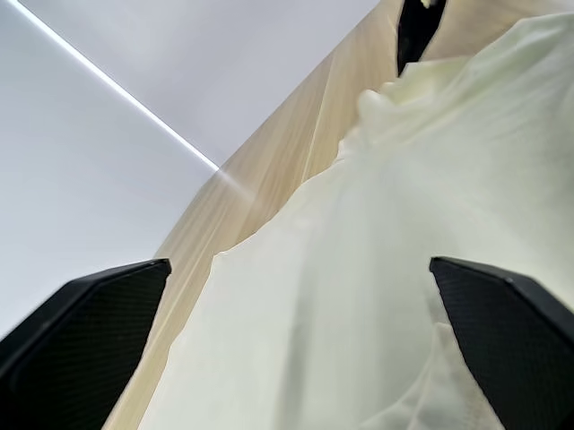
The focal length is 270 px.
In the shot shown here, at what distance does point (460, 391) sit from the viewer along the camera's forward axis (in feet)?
0.348

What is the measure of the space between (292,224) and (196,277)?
0.230 metres

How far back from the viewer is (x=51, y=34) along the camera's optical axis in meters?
0.874

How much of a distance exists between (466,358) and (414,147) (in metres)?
0.183

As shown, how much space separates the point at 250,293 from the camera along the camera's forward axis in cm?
28.1

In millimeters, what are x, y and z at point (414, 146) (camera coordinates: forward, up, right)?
(222, 69, 101)

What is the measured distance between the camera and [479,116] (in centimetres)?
19.2

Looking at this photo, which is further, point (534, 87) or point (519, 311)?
point (534, 87)

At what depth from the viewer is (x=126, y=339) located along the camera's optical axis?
0.239ft

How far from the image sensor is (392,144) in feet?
0.823

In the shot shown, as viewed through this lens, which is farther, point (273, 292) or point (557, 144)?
point (273, 292)

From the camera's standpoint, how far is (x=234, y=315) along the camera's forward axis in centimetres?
27.6

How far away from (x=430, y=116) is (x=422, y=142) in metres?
0.033

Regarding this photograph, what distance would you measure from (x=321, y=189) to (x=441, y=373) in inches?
8.73

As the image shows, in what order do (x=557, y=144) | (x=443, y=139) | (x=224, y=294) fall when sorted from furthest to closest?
(x=224, y=294), (x=443, y=139), (x=557, y=144)

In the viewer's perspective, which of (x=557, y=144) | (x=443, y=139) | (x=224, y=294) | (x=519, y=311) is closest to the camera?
(x=519, y=311)

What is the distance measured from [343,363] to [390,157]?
17.4cm

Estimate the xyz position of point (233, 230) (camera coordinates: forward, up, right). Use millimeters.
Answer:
(466, 1, -99)

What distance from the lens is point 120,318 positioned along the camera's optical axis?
7.0 cm

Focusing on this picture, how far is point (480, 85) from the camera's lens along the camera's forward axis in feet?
0.677

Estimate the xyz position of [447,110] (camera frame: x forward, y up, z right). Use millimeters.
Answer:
(220, 97, 126)

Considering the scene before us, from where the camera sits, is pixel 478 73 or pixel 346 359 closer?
pixel 346 359

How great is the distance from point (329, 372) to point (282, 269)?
12.0cm
